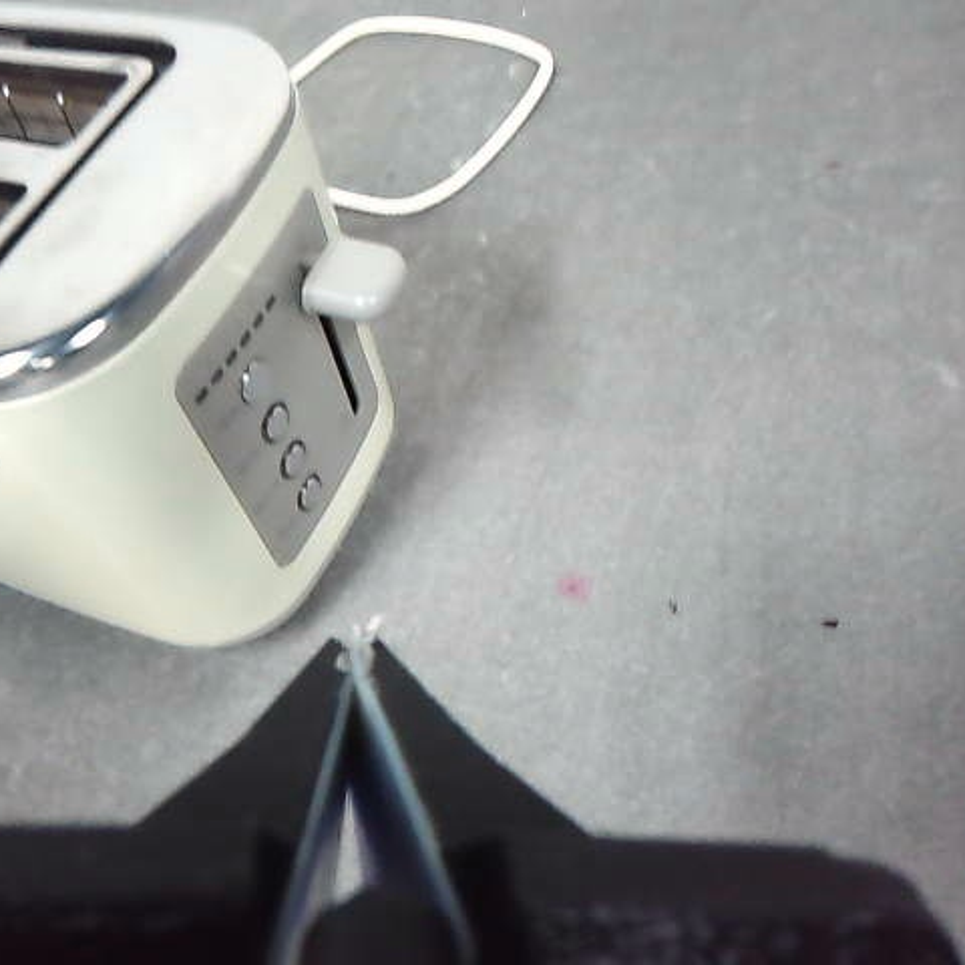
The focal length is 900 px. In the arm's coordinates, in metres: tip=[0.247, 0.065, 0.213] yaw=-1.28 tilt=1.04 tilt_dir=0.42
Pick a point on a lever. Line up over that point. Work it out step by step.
Lever: at (350, 278)
Going straight down, the gripper lands at: (495, 941)
Gap right in the image ≈ -0.020 m
Gap up in the image ≈ 0.159 m
Image right, in the arm's axes = (cos(yaw), sin(yaw)) = (cos(-1.28), sin(-1.28)) = (0.287, -0.958)
Image up, in the arm's axes = (-sin(yaw), cos(yaw)) = (0.958, 0.287)
Move = gap right · image right + gap up · image up = -0.020 · (0.287, -0.958) + 0.159 · (0.958, 0.287) = (0.147, 0.065) m
Target = tip + move = (0.247, 0.065) + (0.147, 0.065) = (0.394, 0.130) m
Distance to move = √(0.147² + 0.065²) = 0.161 m
Lined up already (within 0.02 m)? 0.161 ≥ 0.02, so no
